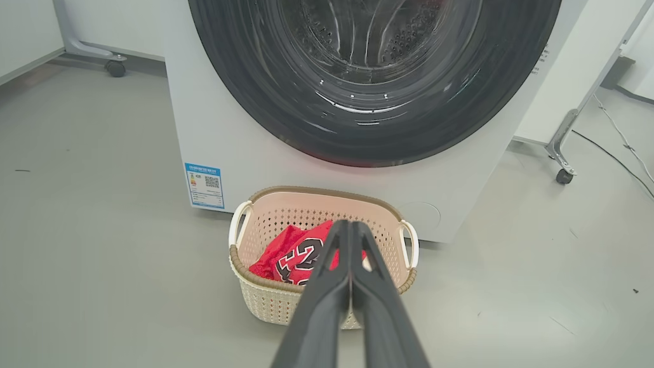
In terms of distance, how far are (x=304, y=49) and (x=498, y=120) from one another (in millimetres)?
345

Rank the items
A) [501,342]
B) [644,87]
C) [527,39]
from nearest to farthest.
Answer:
[527,39] < [501,342] < [644,87]

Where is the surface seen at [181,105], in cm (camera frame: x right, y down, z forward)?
(-25.3, -13.8, 57.1)

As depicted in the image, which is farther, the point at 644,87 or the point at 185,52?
the point at 644,87

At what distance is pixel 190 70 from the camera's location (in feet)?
1.75

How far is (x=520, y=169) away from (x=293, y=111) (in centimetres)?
103.5

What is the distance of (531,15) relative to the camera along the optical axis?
0.38 m

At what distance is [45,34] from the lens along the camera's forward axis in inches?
40.59

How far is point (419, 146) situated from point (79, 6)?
121.3 cm

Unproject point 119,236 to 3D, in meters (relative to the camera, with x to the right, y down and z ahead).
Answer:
(-0.346, 0.088, 0.538)

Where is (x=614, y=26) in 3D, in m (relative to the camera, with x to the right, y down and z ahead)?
(0.925, -0.515, 0.904)

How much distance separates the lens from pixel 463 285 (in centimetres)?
65.3

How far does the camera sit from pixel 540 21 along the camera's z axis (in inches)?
15.15

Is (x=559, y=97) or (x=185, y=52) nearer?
(x=185, y=52)

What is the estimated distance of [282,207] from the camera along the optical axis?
578mm

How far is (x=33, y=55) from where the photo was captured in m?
1.00

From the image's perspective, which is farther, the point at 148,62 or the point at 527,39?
the point at 148,62

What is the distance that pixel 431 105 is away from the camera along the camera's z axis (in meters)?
0.47

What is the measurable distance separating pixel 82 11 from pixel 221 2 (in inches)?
37.72

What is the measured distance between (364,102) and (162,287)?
43.2 cm

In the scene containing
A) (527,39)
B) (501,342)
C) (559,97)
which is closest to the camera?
(527,39)

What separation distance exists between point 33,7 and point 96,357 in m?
1.10

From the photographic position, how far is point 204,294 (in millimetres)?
504
